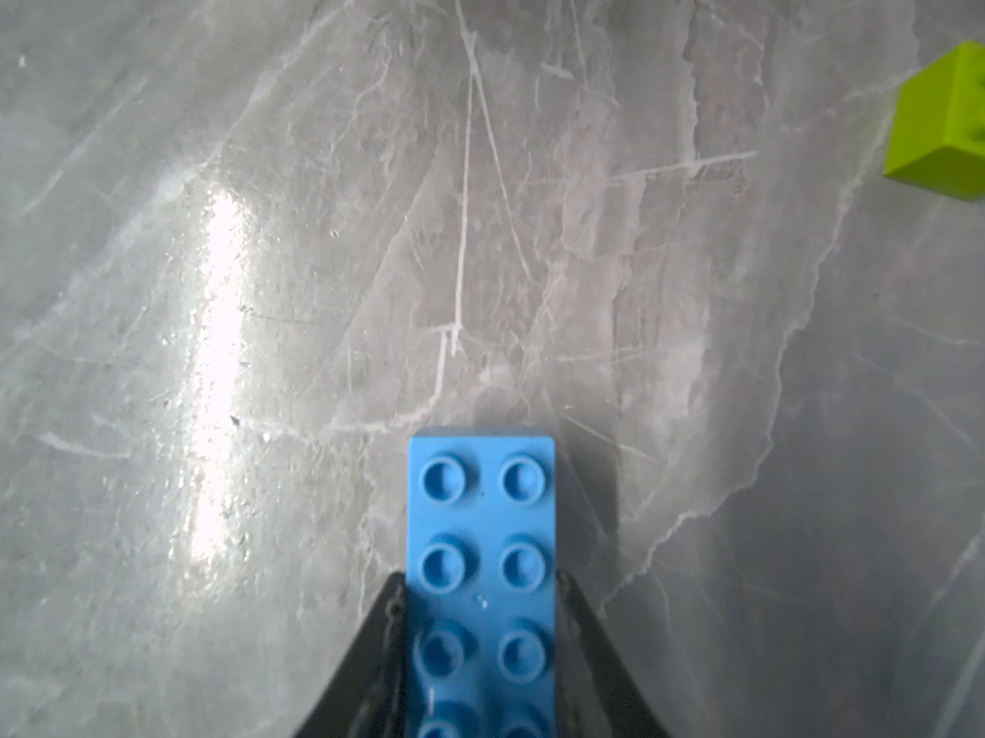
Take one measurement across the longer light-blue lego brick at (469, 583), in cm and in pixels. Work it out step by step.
True size ~ 3.0 cm
Opposite edges: (407, 583), (554, 584)
Size in the image = sqrt((554 - 407)**2 + (584 - 583)**2) = 147 px
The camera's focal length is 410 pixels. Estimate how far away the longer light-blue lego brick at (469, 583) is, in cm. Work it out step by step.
Distance from the camera = focal length * true size / size in the image = 410 * 3.0 / 147 = 8.4 cm
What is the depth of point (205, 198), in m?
0.13
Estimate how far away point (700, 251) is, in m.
0.14
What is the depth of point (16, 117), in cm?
12.8
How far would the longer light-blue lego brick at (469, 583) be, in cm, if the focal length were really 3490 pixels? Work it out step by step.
Distance from the camera = focal length * true size / size in the image = 3490 * 3.0 / 147 = 71.2 cm
